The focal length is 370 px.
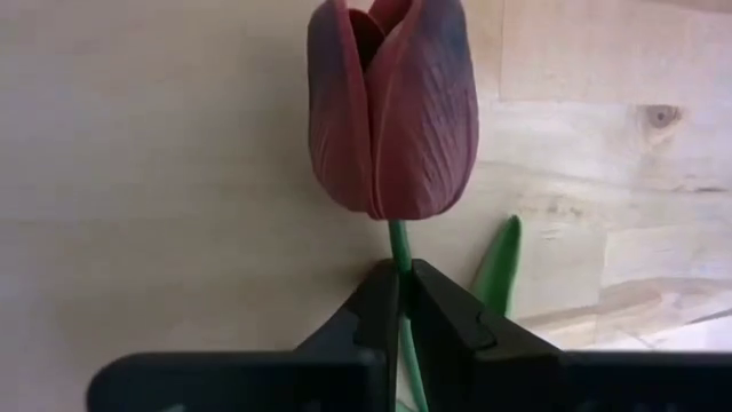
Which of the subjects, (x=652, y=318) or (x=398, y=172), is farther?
(x=652, y=318)

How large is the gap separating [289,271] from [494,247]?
72mm

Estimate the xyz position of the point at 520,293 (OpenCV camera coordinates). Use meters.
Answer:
(0.059, 0.032, 0.143)

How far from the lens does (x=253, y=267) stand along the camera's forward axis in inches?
4.35

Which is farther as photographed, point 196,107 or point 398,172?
point 196,107

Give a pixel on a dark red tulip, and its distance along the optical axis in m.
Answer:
[389,109], 0.078 m

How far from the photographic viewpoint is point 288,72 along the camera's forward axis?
10.7 centimetres

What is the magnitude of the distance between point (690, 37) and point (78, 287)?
23.1 centimetres

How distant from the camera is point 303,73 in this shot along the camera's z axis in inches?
4.23

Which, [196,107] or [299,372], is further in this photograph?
[196,107]

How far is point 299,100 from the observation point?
0.108m

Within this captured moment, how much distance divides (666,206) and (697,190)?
0.019 meters

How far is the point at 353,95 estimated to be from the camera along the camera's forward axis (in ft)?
0.259

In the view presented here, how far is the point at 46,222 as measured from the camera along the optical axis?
0.096 metres

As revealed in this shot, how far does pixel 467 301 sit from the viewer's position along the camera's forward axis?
2.99 inches

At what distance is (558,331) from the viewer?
0.499 feet

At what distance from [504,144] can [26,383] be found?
16.0 centimetres

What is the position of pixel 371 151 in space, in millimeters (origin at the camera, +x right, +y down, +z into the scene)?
(0, -13, 81)
